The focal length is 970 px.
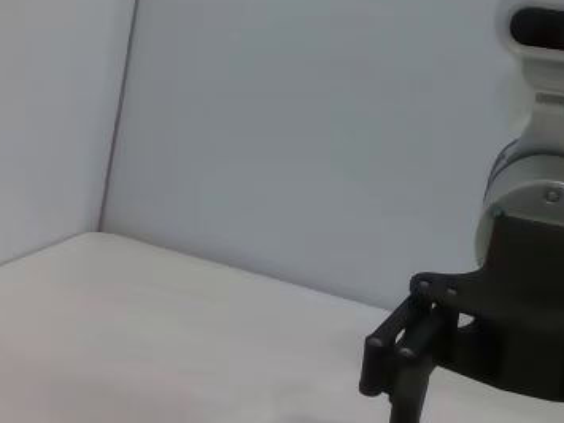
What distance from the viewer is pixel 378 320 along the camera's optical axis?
86.5 cm

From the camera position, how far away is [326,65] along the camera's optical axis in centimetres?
87.1

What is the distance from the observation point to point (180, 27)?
2.956 ft

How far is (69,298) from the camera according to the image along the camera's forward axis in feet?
2.528

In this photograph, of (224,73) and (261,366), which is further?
(224,73)

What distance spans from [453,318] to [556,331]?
44 mm

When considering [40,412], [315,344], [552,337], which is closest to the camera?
[552,337]

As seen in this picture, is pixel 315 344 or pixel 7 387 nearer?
pixel 7 387

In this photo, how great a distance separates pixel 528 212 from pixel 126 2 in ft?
1.863

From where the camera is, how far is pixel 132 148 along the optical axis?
0.935 metres

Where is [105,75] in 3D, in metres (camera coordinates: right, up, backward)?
(-0.162, 0.125, -0.892)

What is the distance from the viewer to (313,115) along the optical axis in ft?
2.895

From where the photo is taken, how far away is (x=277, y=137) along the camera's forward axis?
89.6cm

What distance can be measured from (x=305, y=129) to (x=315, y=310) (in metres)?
0.166

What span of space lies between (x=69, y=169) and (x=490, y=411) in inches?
16.47

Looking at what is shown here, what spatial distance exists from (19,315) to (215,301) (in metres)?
0.174

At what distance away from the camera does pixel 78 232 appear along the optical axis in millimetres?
923

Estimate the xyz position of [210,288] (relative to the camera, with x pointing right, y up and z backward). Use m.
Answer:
(-0.063, -0.068, -0.860)

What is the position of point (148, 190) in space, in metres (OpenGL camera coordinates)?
(-0.128, 0.021, -0.938)

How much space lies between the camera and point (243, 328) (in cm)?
78.2

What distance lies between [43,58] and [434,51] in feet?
1.088

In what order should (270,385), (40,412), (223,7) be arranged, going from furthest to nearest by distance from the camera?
(223,7)
(270,385)
(40,412)
